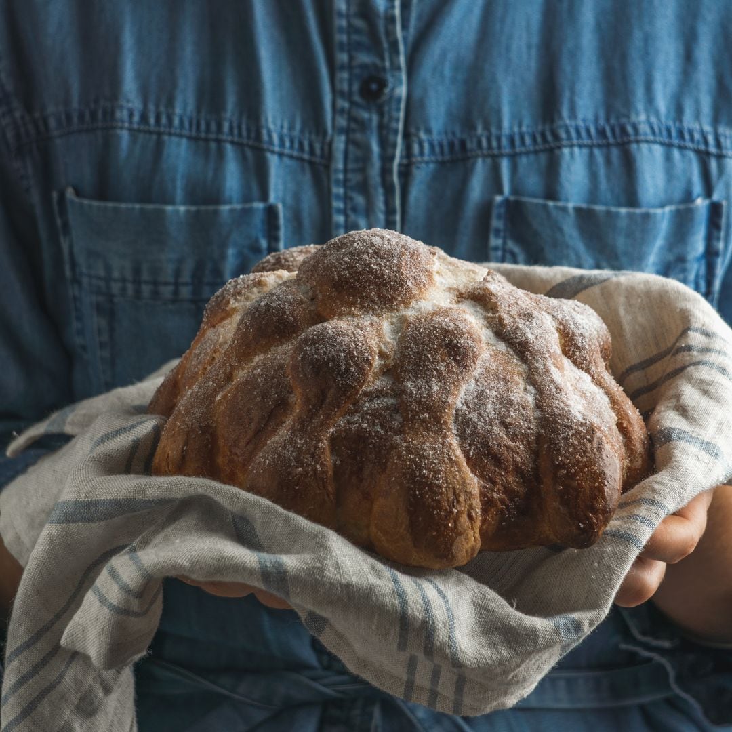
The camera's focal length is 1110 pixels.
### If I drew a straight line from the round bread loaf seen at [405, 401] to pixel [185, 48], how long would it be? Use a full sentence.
The straight-line distance between the round bread loaf seen at [405, 401] and pixel [185, 48] is 321 millimetres.

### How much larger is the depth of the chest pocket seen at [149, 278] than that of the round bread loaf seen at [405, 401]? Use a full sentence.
Taking the round bread loaf seen at [405, 401] as the reference, the chest pocket seen at [149, 278] is farther away by 229 millimetres.

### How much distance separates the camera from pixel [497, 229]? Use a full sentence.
In this image, the depth of pixel [497, 229] is roughly 661 millimetres.

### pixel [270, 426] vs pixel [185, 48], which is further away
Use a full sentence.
In terms of distance to the camera, between pixel [270, 426] and pixel [185, 48] the larger belongs to pixel [185, 48].

